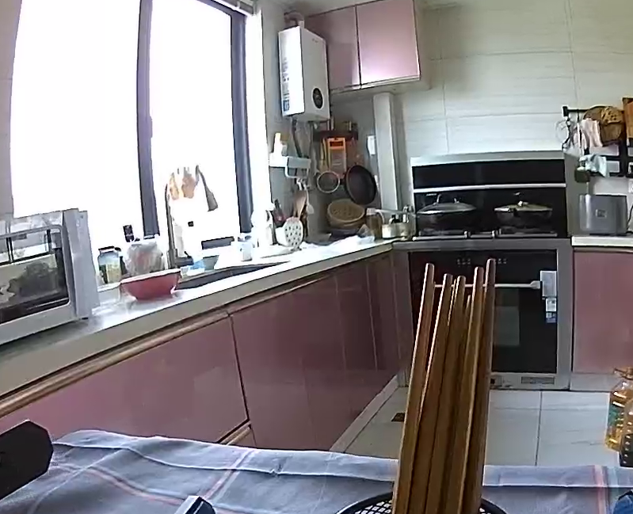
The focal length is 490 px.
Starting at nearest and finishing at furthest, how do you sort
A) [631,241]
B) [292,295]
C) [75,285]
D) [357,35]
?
[75,285] → [292,295] → [631,241] → [357,35]

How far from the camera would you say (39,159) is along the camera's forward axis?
144.8 cm

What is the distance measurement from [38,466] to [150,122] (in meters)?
2.06

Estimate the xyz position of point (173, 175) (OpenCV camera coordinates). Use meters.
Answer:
(-0.521, -0.310, 1.712)

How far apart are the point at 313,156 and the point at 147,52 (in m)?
1.26

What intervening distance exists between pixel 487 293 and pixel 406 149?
288.2 cm

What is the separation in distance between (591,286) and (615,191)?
0.75m

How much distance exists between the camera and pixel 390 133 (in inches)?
116.78

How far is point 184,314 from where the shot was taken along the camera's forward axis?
1113 millimetres

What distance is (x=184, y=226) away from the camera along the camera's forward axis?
1894 millimetres

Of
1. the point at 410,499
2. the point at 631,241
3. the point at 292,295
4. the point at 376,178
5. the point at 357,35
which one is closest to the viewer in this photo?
the point at 410,499

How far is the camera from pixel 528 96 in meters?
2.63

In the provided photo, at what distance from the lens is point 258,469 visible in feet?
1.40

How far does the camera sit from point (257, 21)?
2.50 metres

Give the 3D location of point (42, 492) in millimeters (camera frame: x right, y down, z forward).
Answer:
(-296, 215, 402)

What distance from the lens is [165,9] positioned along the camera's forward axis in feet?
6.66

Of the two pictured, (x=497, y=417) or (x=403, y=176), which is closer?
(x=497, y=417)

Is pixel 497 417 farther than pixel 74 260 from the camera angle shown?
Yes

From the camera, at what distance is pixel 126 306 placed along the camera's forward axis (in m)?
1.15

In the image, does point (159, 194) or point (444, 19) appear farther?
point (444, 19)

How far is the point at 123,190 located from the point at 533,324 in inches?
77.76

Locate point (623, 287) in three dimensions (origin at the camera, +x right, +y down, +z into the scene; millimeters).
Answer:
(1443, 91, 1990)

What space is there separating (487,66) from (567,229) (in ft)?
3.72
